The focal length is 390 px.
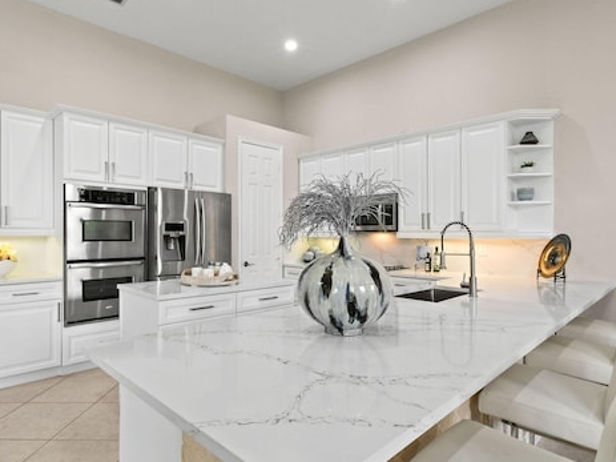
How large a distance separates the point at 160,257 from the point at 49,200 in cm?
114

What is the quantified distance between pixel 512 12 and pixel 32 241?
5.16m

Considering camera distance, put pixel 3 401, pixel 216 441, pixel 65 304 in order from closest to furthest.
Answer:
pixel 216 441 < pixel 3 401 < pixel 65 304

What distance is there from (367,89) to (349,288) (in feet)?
14.4

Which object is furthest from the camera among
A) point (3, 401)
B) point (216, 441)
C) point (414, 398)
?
point (3, 401)

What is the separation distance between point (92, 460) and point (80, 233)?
2055mm

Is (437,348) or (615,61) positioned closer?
(437,348)

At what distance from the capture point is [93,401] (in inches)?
112

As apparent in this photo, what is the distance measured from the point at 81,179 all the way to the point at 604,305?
4713mm

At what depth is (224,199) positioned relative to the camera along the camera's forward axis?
15.0 ft

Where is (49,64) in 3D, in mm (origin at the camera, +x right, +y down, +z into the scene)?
(-2598, -1665, 3881)

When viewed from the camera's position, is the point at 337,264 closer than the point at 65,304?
Yes

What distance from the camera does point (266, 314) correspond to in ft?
5.65

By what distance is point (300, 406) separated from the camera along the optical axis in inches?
30.4

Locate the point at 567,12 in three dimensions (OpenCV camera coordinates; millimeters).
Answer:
(2276, -1915, 3659)

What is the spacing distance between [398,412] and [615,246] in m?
3.49

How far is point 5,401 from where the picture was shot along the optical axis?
2.81 metres

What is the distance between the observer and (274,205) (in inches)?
204

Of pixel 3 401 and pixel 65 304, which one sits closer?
pixel 3 401

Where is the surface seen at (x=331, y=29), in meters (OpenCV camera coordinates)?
(0.25, -2.21, 4.45)

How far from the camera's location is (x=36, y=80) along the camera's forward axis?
378cm

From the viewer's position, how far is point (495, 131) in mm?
3707

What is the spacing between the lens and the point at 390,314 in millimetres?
1709
